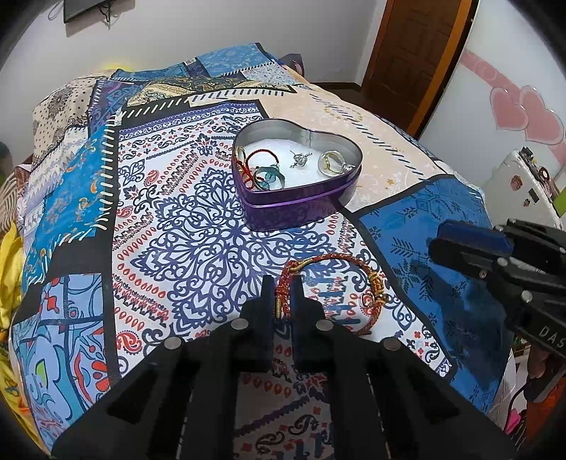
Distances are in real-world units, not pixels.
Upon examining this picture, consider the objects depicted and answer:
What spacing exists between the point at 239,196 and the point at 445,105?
119.2cm

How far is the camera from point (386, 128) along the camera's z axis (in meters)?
0.245

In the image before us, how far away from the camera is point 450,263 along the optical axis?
3.83 inches

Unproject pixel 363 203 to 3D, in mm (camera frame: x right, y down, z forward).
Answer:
(62, -19, 161)

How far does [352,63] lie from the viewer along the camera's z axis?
1517 millimetres

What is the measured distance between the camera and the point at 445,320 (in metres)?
0.108

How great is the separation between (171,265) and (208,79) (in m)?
0.265

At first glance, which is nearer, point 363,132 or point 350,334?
point 350,334

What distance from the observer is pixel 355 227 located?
0.147 m

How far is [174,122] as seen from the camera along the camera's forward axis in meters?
0.189

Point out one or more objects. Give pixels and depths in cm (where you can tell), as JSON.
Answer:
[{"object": "wooden door", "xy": [414, 53]}, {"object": "purple heart-shaped tin", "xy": [300, 208], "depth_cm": 13.4}]

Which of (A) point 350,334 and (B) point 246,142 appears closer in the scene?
(A) point 350,334

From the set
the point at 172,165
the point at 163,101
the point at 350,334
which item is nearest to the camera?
the point at 350,334

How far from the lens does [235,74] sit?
48.0cm

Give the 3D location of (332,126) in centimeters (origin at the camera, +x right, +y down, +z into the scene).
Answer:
(5.7, -11.7, 22.7)

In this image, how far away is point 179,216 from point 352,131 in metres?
0.202

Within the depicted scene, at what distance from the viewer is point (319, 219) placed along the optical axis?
150 millimetres

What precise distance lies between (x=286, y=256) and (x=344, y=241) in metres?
0.040
